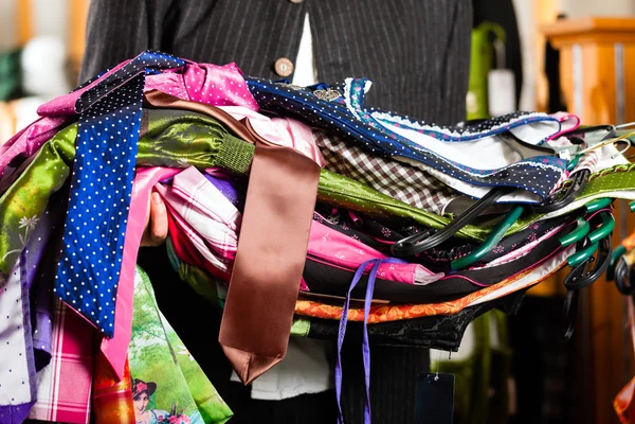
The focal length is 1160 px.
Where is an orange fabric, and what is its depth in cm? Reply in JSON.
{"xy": [401, 310], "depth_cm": 124.8}
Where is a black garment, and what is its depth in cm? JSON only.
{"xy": [417, 327], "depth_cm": 125.3}
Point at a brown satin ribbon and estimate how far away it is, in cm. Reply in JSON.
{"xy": [262, 247], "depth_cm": 119.3}
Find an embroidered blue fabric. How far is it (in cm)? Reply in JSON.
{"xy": [389, 142], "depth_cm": 122.3}
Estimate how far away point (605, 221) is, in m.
1.251
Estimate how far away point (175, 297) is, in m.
1.441
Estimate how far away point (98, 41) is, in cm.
158.2
